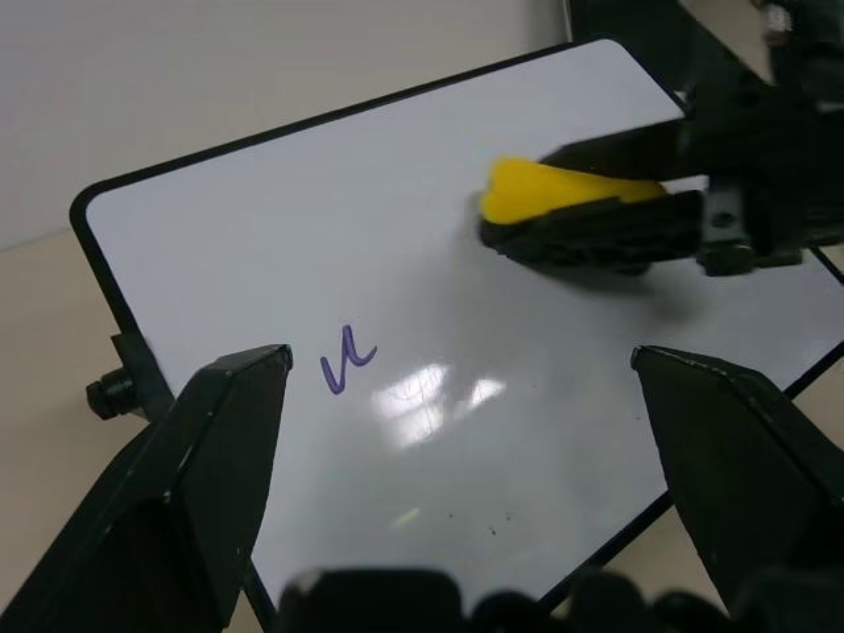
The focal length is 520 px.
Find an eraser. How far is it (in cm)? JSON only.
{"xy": [561, 191], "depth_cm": 18.5}
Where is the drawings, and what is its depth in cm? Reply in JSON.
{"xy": [348, 355], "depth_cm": 16.5}
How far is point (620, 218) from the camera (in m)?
0.169
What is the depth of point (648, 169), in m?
0.184
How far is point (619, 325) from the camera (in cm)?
19.3
